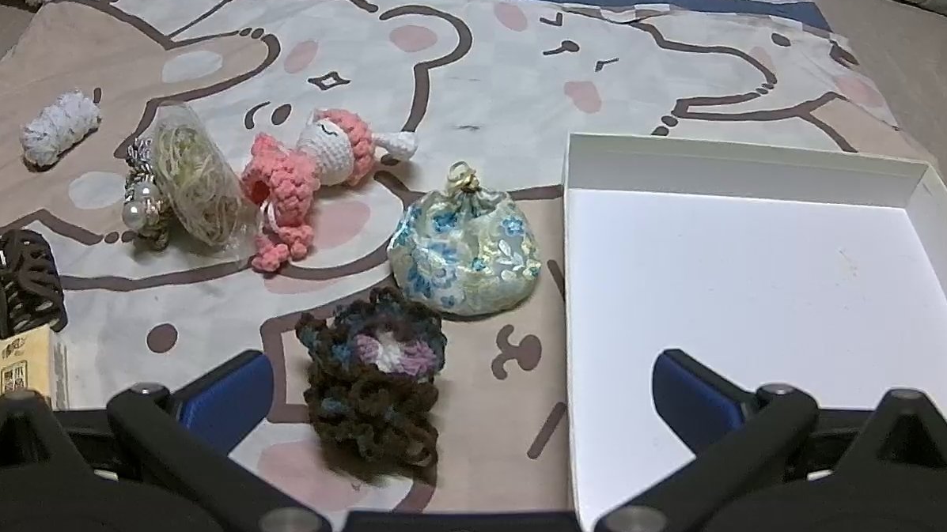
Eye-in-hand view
Turning the camera which way, left or right, would fail to move the box near x=771, y=277 toward the centre of the frame?
left
What sign is the box near x=771, y=277's horizontal offset from centre if rightward counts as positive, negative or positive?
positive
